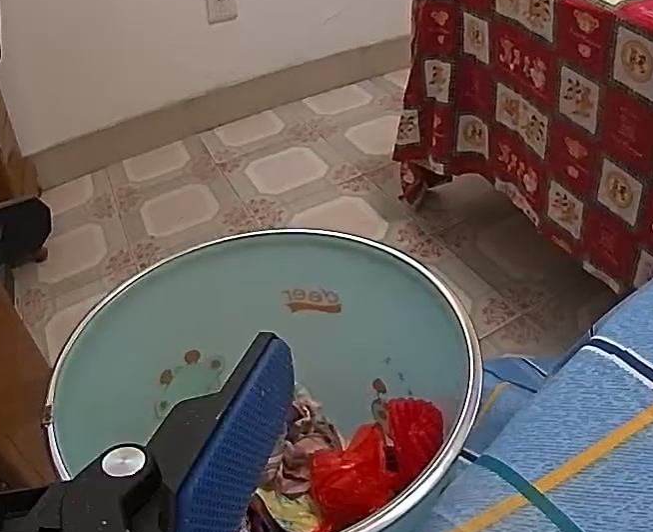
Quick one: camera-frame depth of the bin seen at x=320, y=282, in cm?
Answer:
38.7 centimetres.
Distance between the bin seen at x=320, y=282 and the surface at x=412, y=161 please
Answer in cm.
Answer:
88.5 centimetres.
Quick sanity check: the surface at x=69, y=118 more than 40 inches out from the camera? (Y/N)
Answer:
Y.
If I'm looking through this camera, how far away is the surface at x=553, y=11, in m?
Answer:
0.742 metres.
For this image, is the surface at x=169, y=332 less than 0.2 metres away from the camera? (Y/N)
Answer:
N.
